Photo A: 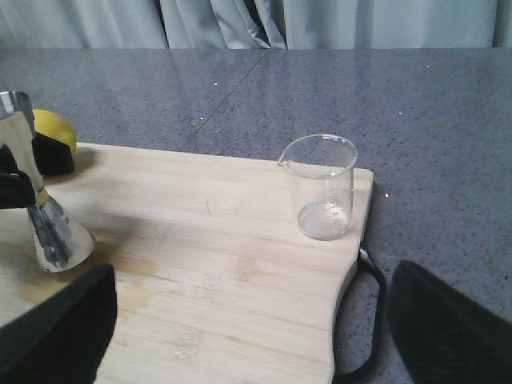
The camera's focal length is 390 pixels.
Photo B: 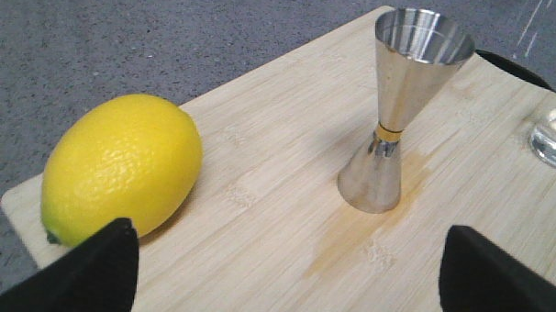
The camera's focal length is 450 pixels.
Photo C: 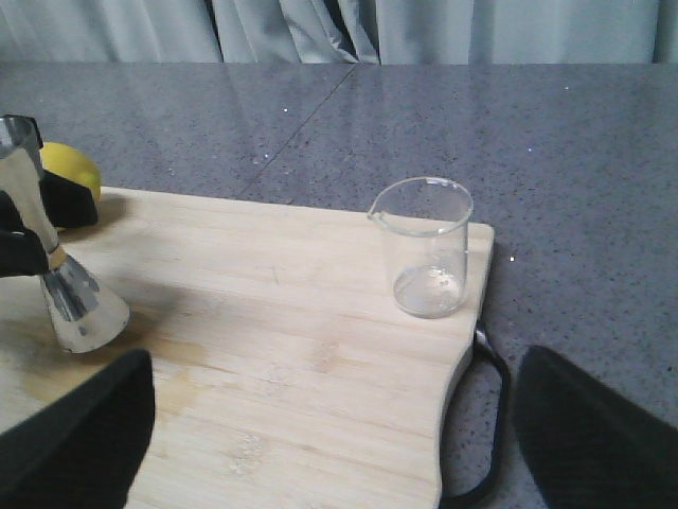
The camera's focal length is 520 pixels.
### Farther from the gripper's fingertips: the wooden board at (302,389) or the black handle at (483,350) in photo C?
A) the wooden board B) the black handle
B

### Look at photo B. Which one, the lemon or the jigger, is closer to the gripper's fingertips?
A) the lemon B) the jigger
A

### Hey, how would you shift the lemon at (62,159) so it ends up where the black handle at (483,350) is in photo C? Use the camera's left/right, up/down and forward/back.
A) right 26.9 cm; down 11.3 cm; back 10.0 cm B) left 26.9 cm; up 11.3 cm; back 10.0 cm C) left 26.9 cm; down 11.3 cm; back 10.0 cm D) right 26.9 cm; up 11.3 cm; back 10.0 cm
A

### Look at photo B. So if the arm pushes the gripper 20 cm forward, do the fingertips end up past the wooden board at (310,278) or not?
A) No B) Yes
B

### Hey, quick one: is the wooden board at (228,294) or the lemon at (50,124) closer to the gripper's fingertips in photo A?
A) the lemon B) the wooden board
B

